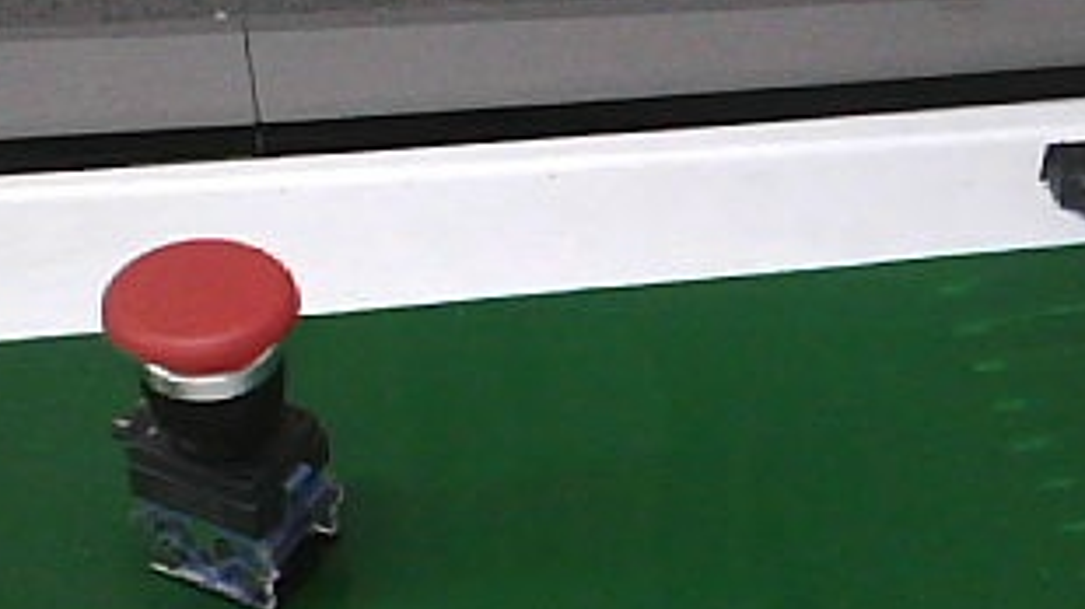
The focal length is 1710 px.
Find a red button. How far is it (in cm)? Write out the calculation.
Position in the image: (201, 306)
Edge pixels: (103, 306), (299, 306)
Span in pixels = 299 - 103 = 196 px
True span ≈ 3.7 cm
Depth = focal length * true span / span in pixels = 1710 * 3.7 / 196 = 32.3 cm
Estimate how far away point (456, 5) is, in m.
0.589
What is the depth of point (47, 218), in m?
0.586
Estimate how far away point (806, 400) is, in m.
0.429
